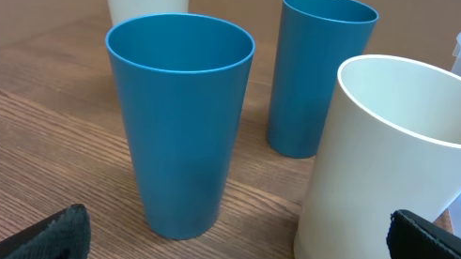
**Question:** Does the width of the blue cup at (181,53) exceed 1.2 inches? Yes or no?
**Answer:** Yes

**Question:** Give the depth of the blue cup at (181,53) relative to the camera. Answer in a sentence.
**Answer:** The range from the camera to the blue cup at (181,53) is 9.3 inches.

**Question:** Can you estimate how long the blue cup at (181,53) is? Answer in a sentence.
**Answer:** The maximum extent of the blue cup at (181,53) is roughly 6.4 inches.

